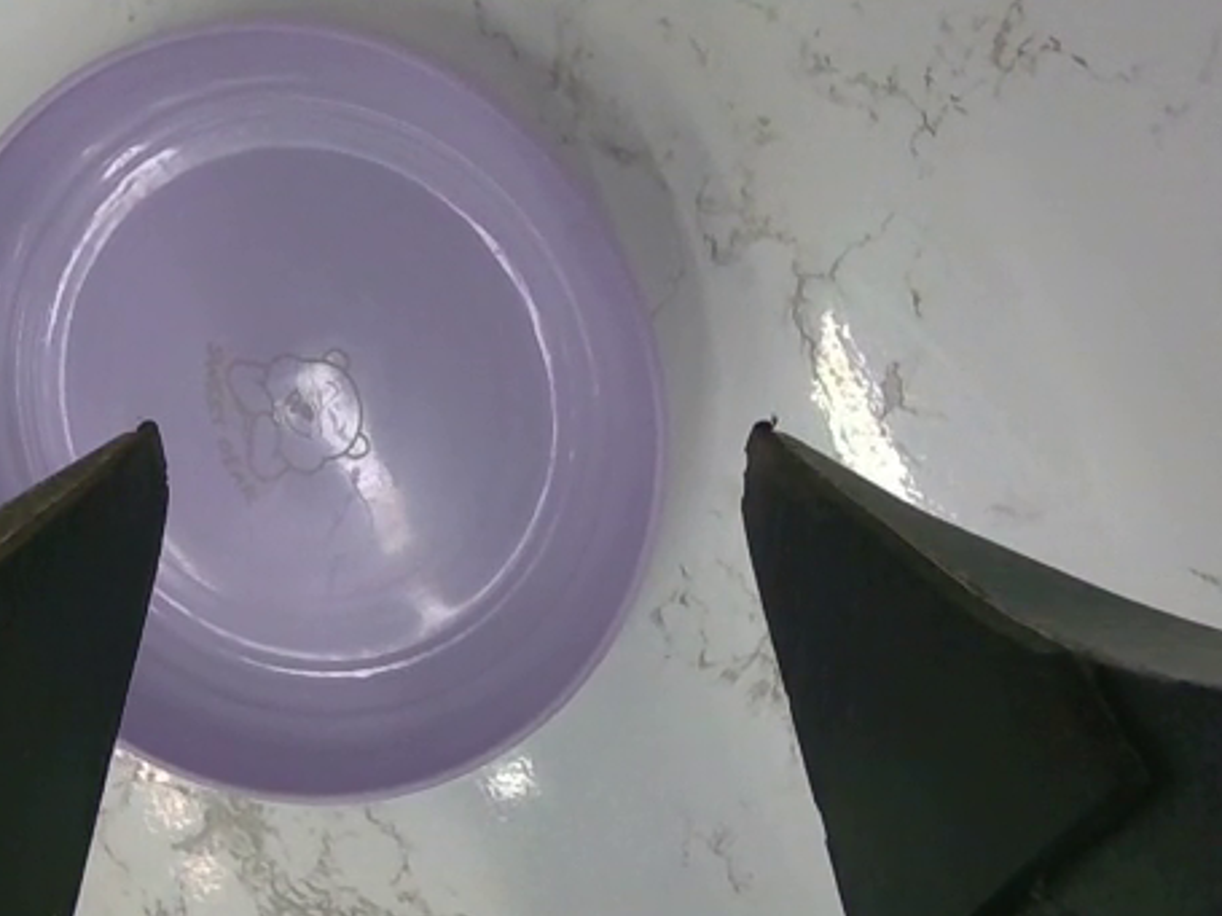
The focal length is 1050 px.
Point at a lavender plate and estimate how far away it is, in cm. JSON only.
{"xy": [275, 240], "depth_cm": 27.8}
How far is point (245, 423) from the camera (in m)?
0.289
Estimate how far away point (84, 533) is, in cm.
11.8
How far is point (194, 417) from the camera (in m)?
0.292
